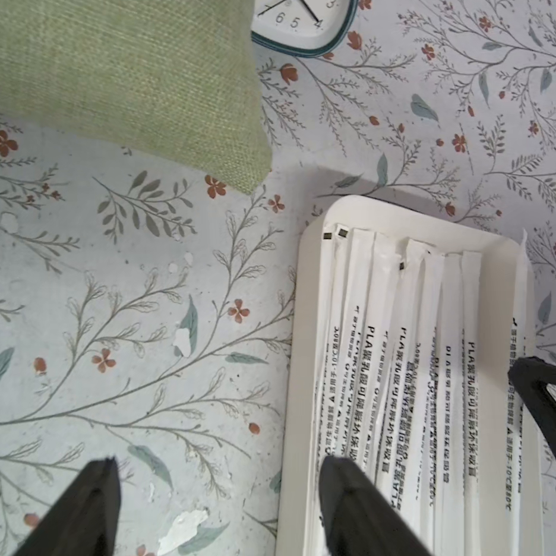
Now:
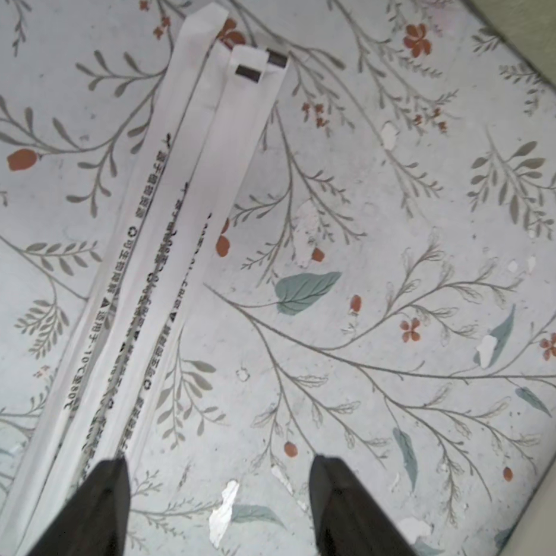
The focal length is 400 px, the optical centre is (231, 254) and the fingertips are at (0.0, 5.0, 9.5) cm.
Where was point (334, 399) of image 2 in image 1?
[56, 454]
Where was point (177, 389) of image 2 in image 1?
out of view
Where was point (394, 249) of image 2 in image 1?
[57, 304]
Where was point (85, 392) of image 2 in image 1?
out of view
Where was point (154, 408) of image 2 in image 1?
out of view
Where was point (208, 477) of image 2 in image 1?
out of view
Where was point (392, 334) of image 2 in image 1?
[88, 372]
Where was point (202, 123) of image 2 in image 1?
out of view
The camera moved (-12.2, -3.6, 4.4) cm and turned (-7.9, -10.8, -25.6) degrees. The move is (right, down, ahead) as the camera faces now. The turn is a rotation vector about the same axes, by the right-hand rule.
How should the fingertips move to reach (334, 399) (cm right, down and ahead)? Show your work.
Match in image 1: (56, 454)
Lens distortion: small
Corrected for the turn = (56, 454) rotated by (7.9, 10.8, 25.6) degrees = (95, 312)
Disparity in x = 95 - 334 = -239 px
Pixels from centre = 95 - 231 = -136 px
Depth = (focal length · move right - pixels from centre · move ahead) / disparity = (400 · (-12.2) - (-136) · 4.4) / (-239) = (-4880 - (-598.4)) / (-239) = -4281.6 / (-239) = 17.9 cm
Right of the camera ≈ 4.6 cm
Down from the camera ≈ 6.1 cm
From the fingertips = (right, down, depth) - fingertips = (4.6, 6.1, 17.9) - (0.0, 5.0, 9.5) = (4.6, 1.1, 8.4) cm
Would the fingertips close on that exact spot? no
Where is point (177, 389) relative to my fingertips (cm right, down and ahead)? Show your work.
Match in image 1: out of view, so can't triangulate
Depth ≈ 16.9 cm
Right of the camera ≈ -2.3 cm
Down from the camera ≈ 5.4 cm
From the fingertips = (right, down, depth) - fingertips = (-2.3, 5.4, 16.9) - (0.0, 5.0, 9.5) = (-2.3, 0.4, 7.4) cm
Would the fingertips close on that exact spot? no
